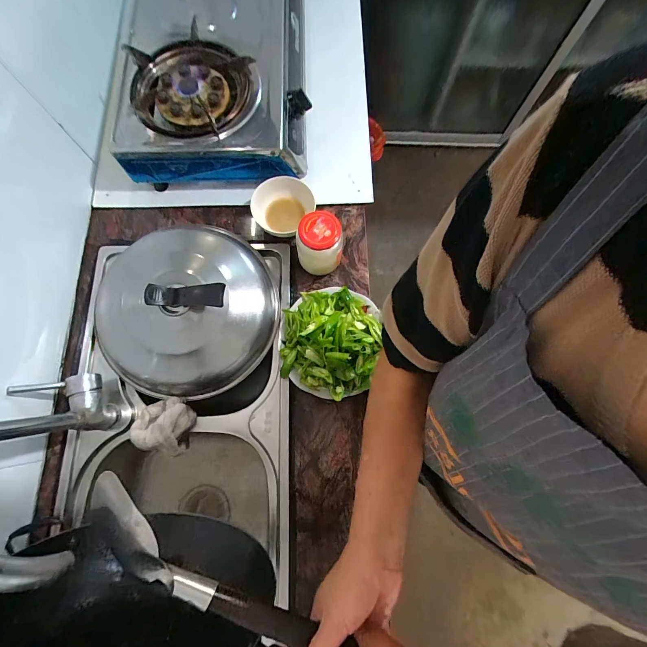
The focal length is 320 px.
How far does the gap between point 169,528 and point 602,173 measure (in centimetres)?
70.3

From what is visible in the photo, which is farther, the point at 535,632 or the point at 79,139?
the point at 535,632

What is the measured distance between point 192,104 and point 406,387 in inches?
26.74

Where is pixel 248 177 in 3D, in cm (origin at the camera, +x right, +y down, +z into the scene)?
(-15.8, -30.6, 66.4)

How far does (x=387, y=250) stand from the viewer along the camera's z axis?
5.459 ft

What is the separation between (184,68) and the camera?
633mm

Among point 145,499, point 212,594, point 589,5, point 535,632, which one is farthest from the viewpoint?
point 535,632

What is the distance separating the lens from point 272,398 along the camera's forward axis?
58.1 cm

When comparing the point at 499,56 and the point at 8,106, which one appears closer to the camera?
the point at 8,106

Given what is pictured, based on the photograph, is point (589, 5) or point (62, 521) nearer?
point (62, 521)

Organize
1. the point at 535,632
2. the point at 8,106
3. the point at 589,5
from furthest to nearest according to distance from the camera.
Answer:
the point at 535,632 → the point at 589,5 → the point at 8,106

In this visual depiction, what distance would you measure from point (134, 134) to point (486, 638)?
1978 millimetres

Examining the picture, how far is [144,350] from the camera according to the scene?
54.4 cm

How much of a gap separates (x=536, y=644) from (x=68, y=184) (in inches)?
78.22

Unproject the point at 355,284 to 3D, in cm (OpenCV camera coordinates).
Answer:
(6.4, -7.8, 63.5)

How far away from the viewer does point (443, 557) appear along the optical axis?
54.46 inches

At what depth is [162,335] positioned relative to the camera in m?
0.54

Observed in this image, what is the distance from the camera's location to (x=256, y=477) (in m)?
0.72

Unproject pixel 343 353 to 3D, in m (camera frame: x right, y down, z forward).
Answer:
(0.033, 0.048, 0.520)

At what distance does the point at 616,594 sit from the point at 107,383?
2.339 ft

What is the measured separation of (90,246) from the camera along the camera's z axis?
2.201 ft

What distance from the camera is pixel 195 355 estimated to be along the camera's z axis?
55.4 centimetres

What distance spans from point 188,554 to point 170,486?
7.49 inches
